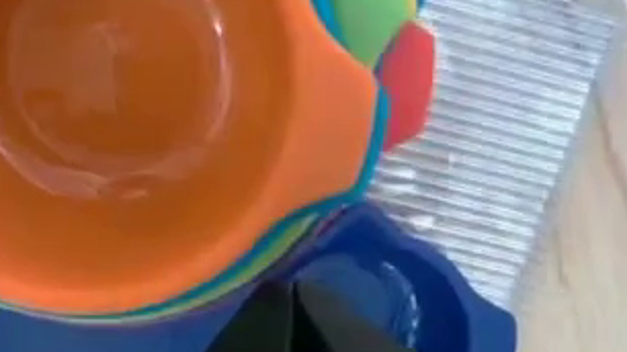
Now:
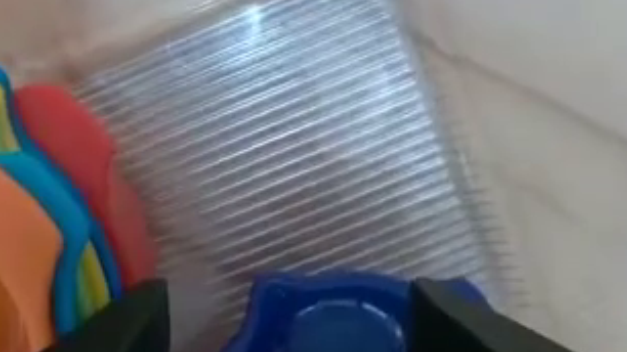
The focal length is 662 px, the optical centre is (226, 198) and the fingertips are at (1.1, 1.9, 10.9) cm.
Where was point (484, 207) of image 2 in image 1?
[534, 263]
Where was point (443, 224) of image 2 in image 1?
[497, 255]
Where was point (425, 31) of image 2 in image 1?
[606, 101]
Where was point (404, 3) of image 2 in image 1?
[617, 64]
